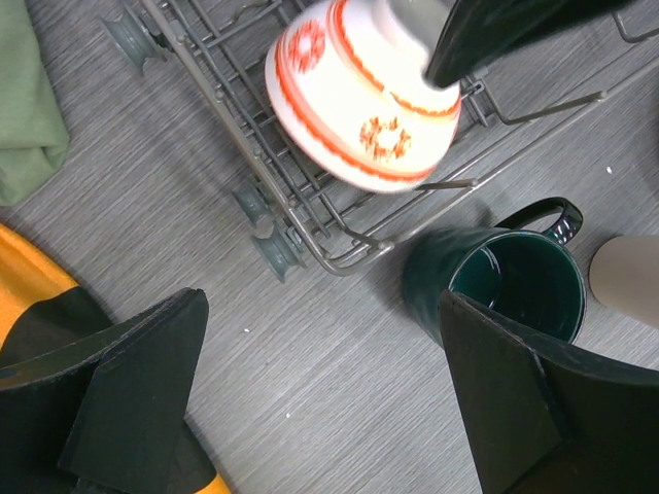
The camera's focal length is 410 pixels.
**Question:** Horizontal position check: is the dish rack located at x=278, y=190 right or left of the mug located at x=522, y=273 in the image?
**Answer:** left

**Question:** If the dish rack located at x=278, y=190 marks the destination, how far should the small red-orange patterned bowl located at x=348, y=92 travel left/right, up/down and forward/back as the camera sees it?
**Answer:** left: 3.3 cm; down: 4.1 cm; forward: 1.8 cm

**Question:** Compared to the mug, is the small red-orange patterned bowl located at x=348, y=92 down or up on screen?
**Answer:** up

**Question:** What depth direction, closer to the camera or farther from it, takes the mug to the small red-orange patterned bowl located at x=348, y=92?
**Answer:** closer

